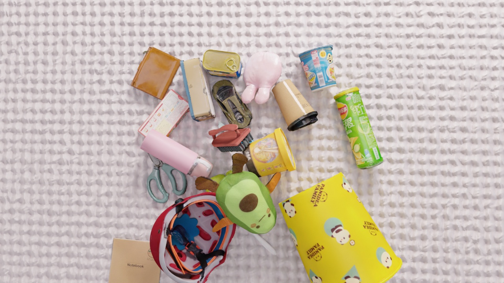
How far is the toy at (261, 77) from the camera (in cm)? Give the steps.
Endpoints: (262, 51), (262, 104)
Real size ≈ 14.6 cm
Apparent size = 104 - 51 = 53 px
Focal length ≈ 360 px
Distance = focal length × real size / apparent size = 360 × 14.6 / 53 = 99.2 cm
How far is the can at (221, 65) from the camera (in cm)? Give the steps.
Endpoints: (202, 61), (241, 66)
Real size ≈ 11.2 cm
Apparent size = √((241 - 202)² + (66 - 61)²) = 39 px
Distance = focal length × real size / apparent size = 360 × 11.2 / 39 = 103.4 cm
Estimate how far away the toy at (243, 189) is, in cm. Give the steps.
Endpoints: (195, 181), (279, 181)
Real size ≈ 21.3 cm
Apparent size = 279 - 195 = 84 px
Distance = focal length × real size / apparent size = 360 × 21.3 / 84 = 91.3 cm
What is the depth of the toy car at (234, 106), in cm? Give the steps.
Endpoints: (216, 81), (246, 127)
Real size ≈ 15.4 cm
Apparent size = √((246 - 216)² + (127 - 81)²) = 55 px
Distance = focal length × real size / apparent size = 360 × 15.4 / 55 = 100.8 cm
